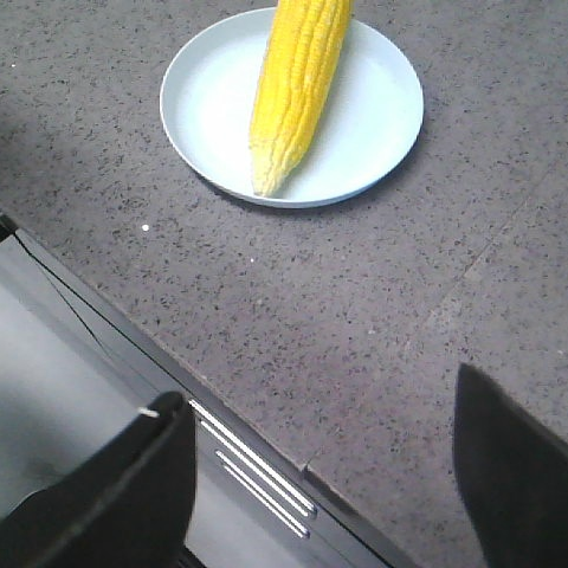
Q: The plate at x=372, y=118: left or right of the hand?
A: Right, that's it.
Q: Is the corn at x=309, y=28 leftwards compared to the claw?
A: Yes
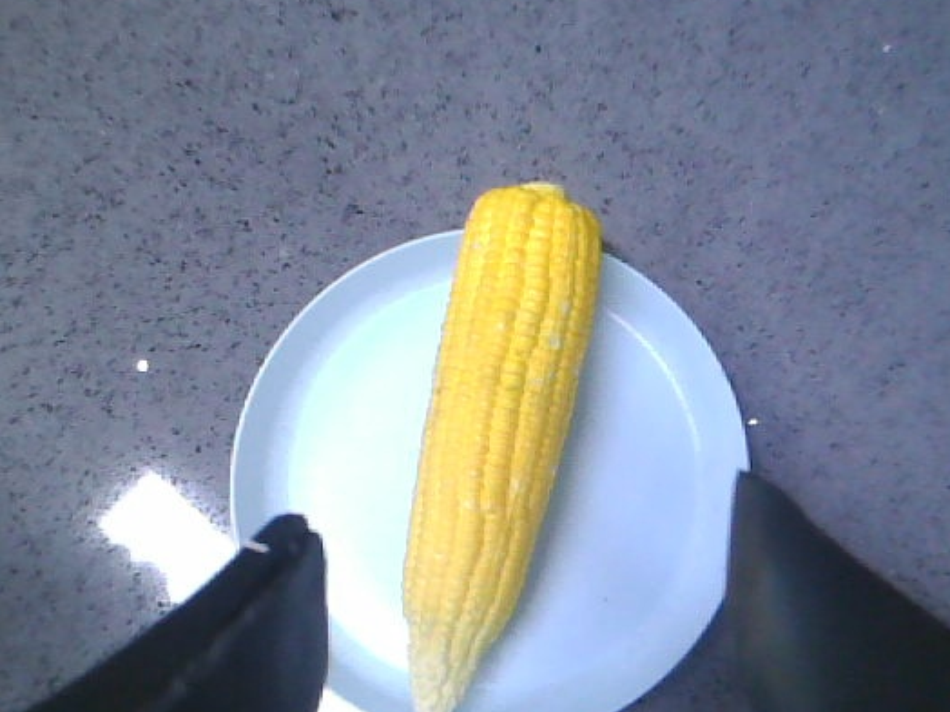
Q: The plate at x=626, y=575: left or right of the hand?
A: Right, that's it.
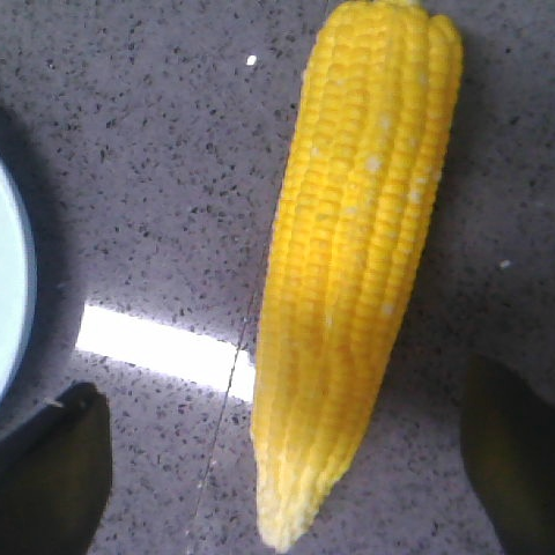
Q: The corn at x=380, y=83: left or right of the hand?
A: Right, that's it.
